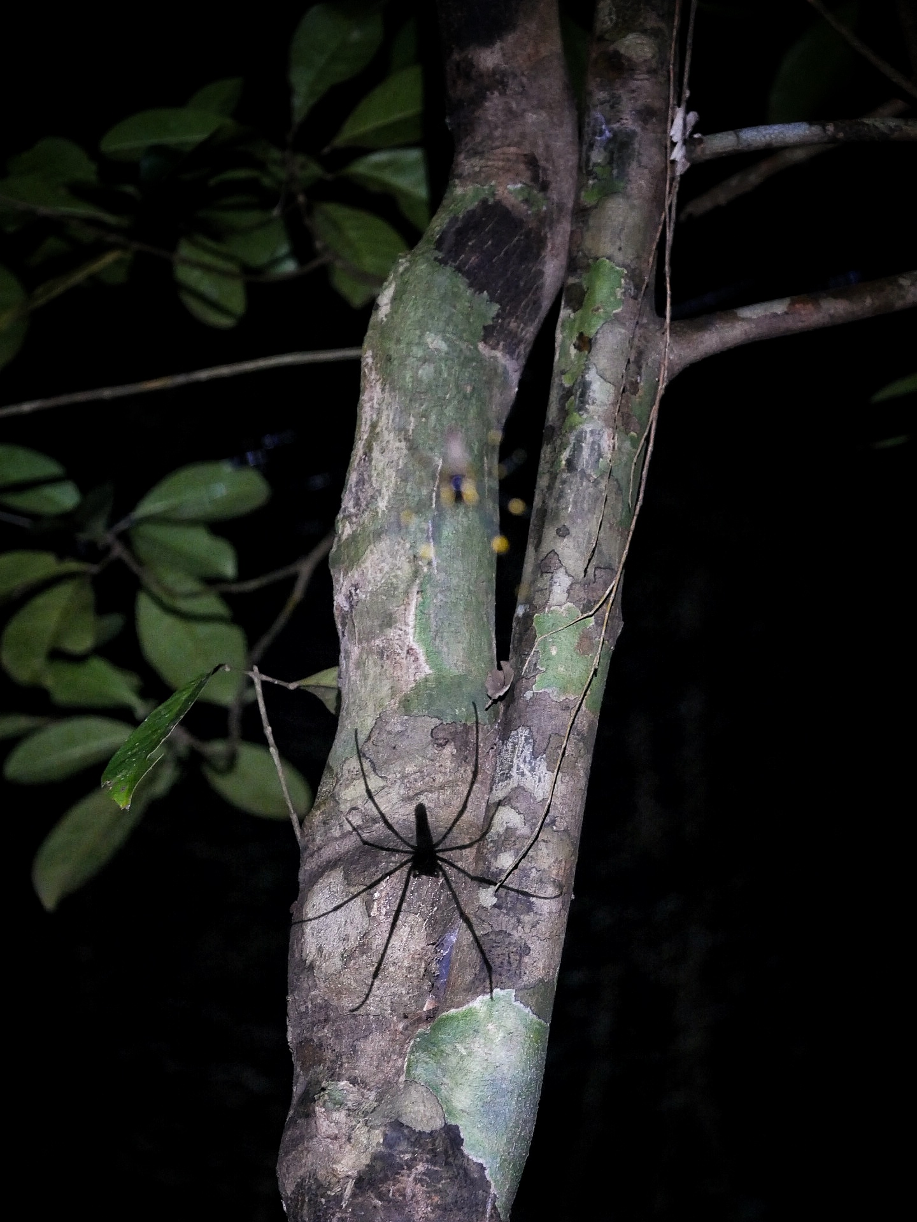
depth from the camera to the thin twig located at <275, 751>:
27.8in
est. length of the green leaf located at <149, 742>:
3.2in
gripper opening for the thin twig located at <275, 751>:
0.2in
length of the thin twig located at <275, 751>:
3.9in
